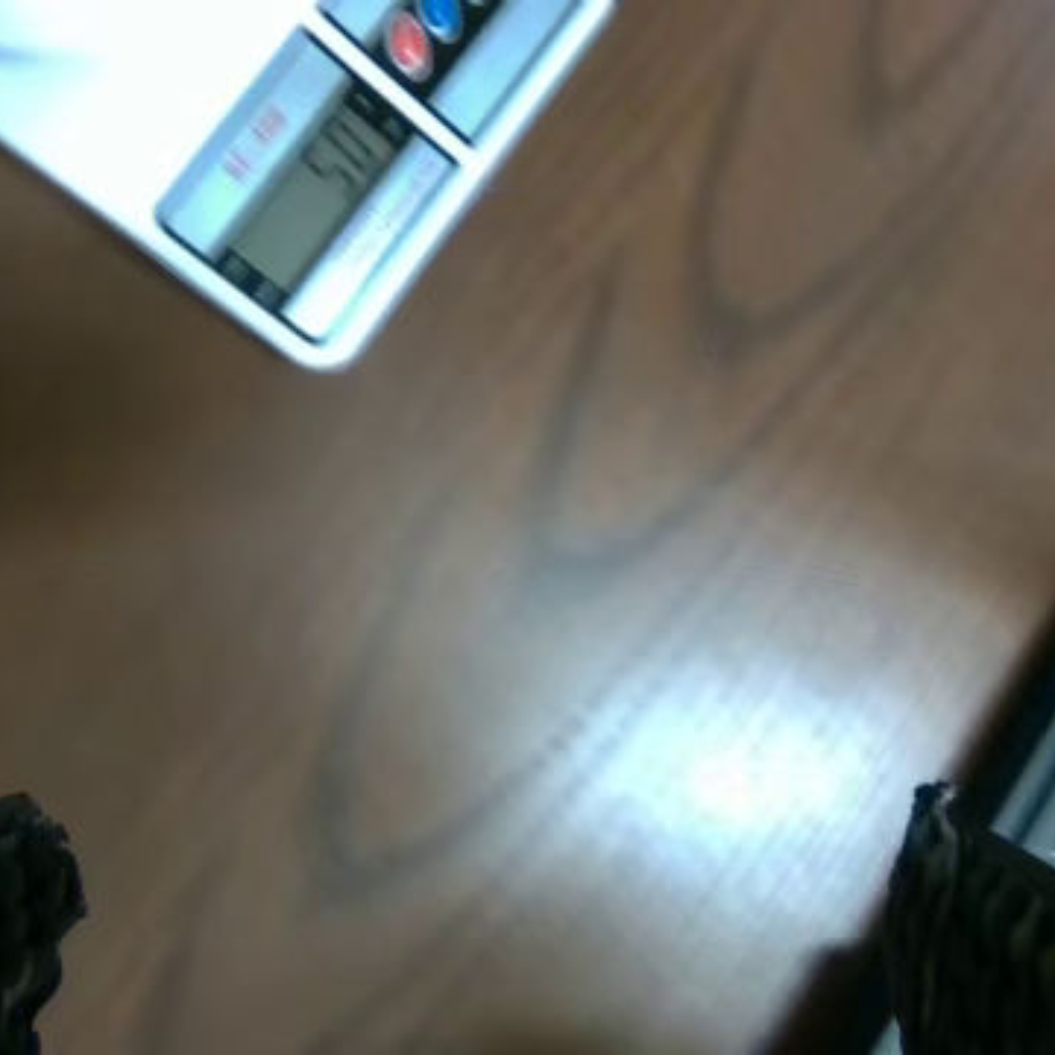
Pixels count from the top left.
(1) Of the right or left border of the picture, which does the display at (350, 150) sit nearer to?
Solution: left
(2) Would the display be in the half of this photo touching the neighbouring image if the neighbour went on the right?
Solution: no
